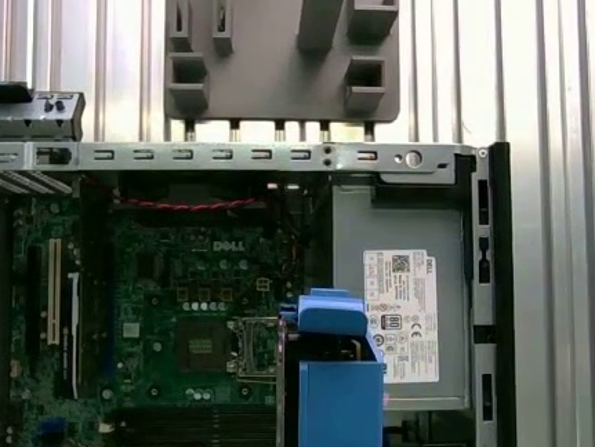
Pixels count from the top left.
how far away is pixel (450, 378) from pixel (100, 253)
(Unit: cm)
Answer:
About 27.2 centimetres
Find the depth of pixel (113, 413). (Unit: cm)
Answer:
About 42.7 centimetres
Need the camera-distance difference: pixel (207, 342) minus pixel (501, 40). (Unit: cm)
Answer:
About -6.7 centimetres
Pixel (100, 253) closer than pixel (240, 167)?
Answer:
No
